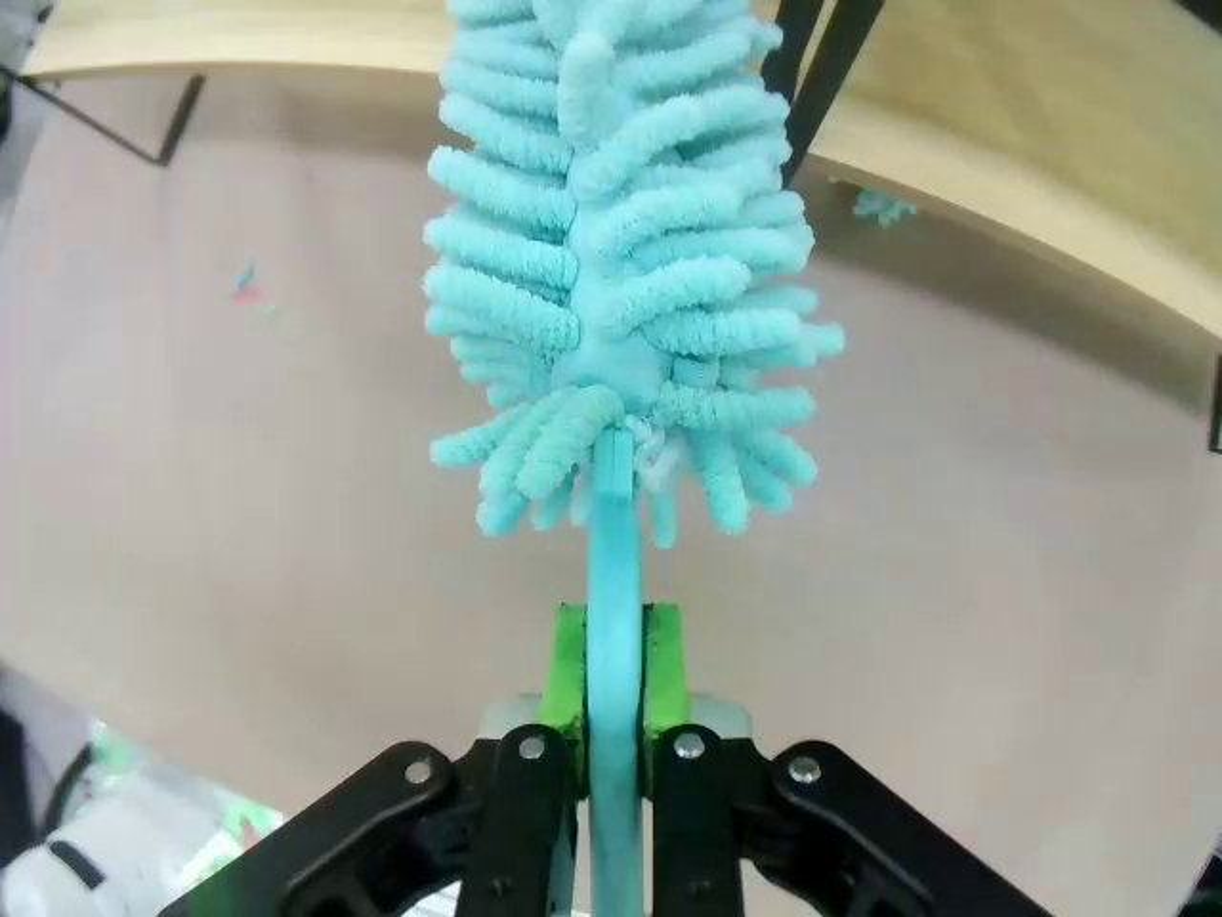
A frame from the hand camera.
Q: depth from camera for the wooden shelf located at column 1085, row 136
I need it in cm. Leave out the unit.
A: 22.2
